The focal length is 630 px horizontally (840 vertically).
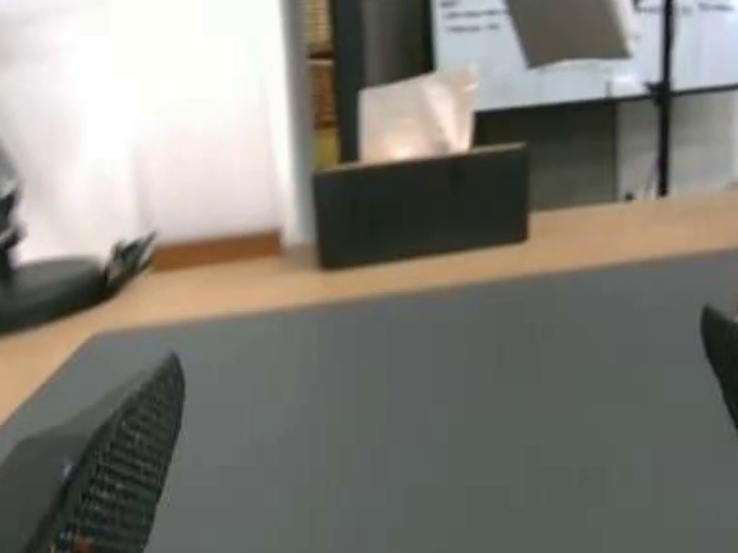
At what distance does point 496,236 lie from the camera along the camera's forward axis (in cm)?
65.2

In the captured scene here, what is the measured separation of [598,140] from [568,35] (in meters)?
1.962

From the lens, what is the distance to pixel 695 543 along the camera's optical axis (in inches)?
8.73

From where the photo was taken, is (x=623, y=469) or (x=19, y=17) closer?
(x=623, y=469)

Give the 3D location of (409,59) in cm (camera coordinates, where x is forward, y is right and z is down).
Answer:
(276.7, 18.5, -71.5)

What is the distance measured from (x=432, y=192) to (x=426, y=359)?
303 millimetres

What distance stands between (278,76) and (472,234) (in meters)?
0.287

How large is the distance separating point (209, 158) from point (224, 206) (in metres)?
0.048

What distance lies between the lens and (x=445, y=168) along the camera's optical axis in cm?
66.3

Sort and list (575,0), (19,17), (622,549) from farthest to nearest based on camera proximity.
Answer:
(575,0) > (19,17) > (622,549)

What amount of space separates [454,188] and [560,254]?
0.128 meters

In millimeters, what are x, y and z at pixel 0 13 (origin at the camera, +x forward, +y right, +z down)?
(732, -424, -227)

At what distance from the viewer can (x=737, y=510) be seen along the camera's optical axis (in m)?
0.238

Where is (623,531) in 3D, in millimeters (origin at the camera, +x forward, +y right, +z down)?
(229, 96, 72)

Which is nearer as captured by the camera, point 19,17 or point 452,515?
point 452,515

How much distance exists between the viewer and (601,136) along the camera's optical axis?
2.885 metres

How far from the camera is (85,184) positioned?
2.546 feet

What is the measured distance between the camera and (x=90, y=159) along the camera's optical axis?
773mm

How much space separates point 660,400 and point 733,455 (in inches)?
1.89

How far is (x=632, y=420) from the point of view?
0.983 feet

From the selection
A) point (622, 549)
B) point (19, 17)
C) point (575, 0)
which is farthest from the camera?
point (575, 0)

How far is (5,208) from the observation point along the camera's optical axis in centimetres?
62.2

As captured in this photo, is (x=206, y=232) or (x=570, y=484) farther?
(x=206, y=232)
